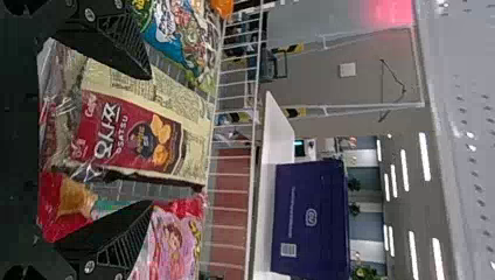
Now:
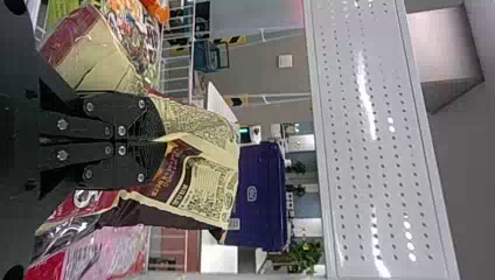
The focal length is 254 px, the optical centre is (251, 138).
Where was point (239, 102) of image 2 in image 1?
[295, 113]
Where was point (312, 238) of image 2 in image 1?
[367, 263]
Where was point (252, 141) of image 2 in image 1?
[307, 156]
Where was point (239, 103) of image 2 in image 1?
[295, 114]
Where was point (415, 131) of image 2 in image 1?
out of view
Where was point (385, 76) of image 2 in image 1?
out of view
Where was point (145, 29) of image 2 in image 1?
[205, 25]
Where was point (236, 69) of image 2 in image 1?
[294, 78]
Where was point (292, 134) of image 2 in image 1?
[346, 148]
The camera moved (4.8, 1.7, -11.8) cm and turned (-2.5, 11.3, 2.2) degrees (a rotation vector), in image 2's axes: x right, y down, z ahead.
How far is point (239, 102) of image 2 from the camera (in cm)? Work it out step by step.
Match in image 1: (295, 113)
Lens distortion: small
Corrected for the turn = (295, 113) rotated by (2.5, -11.3, -2.2) degrees = (243, 101)
Parallax in x = 243 - 239 = 4 px, too small to triangulate
Depth by eye ≈ 224.3 cm
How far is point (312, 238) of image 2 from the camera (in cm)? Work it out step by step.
Match in image 1: (367, 263)
Lens distortion: small
Corrected for the turn = (367, 263) rotated by (2.5, -11.3, -2.2) degrees = (313, 239)
Parallax in x = 313 - 312 = 1 px, too small to triangulate
Depth by eye ≈ 953.4 cm
